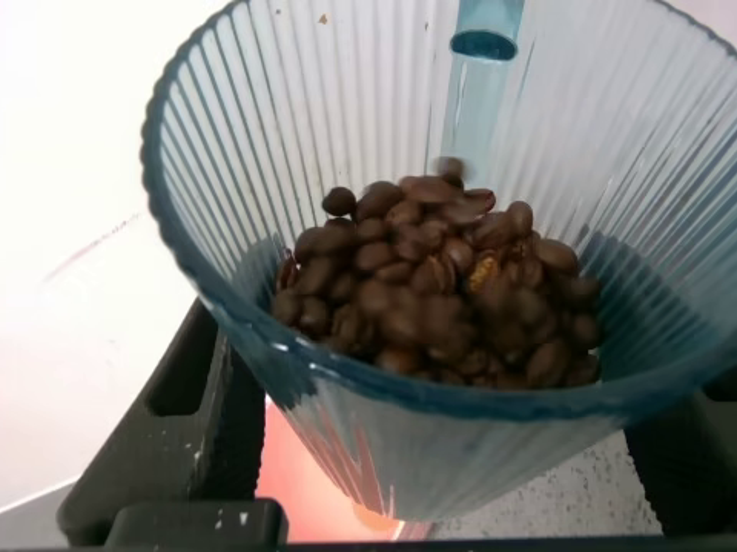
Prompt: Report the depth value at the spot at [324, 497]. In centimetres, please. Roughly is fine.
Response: 34 centimetres

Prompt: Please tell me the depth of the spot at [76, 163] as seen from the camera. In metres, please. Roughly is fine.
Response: 0.30 metres

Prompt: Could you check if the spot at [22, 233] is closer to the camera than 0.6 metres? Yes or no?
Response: yes

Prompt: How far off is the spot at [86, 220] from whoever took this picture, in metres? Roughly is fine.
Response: 0.32 metres

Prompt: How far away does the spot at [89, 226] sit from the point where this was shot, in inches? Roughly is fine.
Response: 13 inches

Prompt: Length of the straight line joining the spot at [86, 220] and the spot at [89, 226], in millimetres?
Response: 5 millimetres

